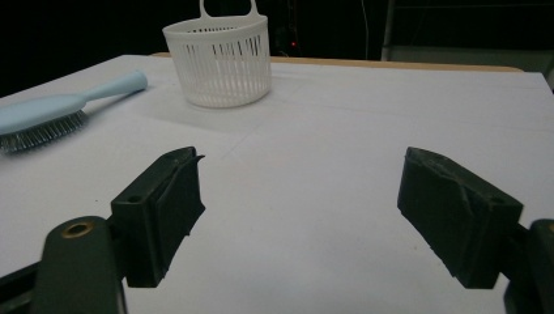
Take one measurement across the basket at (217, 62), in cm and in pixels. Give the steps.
Physical size: about 12.1 cm
Edges: (171, 57), (268, 50)
Apparent size = sqrt((268 - 171)^2 + (57 - 50)^2) = 97 px
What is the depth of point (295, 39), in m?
1.655
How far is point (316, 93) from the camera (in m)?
0.375
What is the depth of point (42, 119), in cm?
31.3
